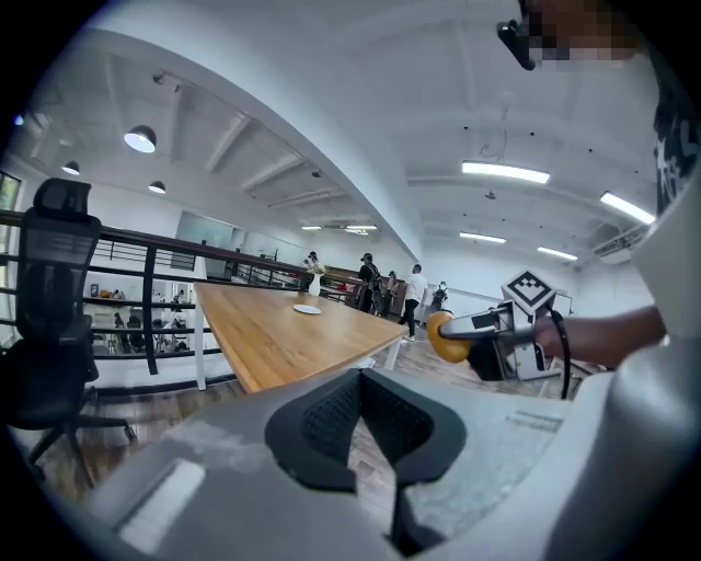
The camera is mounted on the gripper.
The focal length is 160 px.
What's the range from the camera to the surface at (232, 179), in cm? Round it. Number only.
454
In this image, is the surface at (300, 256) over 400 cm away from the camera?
Yes.
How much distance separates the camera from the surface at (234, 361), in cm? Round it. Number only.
30
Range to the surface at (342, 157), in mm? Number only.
1643
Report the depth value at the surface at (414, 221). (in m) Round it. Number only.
4.30
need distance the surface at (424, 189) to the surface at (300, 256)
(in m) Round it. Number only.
4.84
